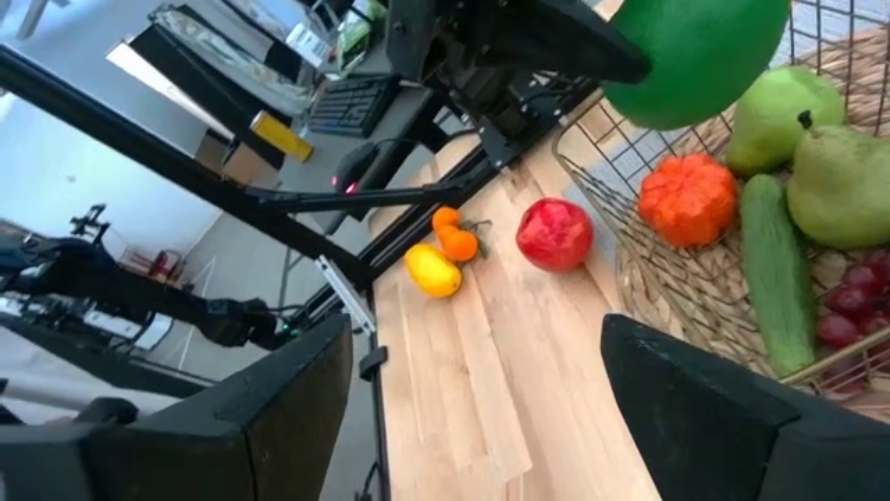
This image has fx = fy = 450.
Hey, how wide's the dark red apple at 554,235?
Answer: 77 mm.
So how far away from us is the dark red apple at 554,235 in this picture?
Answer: 465 mm.
